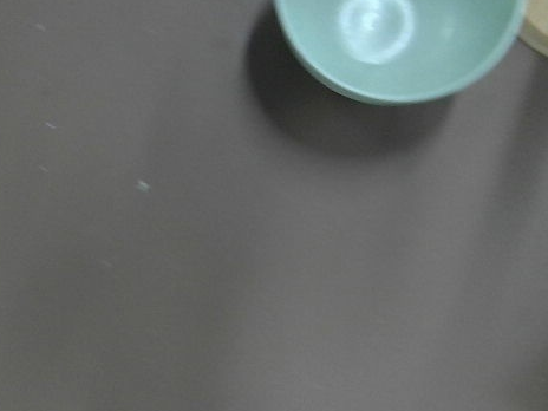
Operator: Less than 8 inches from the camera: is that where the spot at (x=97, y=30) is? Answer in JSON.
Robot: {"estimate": false}
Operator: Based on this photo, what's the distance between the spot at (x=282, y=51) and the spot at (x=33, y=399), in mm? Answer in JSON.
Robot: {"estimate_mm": 280}
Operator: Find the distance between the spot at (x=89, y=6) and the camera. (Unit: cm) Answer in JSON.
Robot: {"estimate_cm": 36.9}
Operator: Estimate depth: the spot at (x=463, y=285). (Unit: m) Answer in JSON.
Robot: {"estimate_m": 0.360}
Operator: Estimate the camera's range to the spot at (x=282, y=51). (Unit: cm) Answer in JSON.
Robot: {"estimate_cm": 37.3}
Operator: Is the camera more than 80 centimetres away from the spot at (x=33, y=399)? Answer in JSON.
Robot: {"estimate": false}
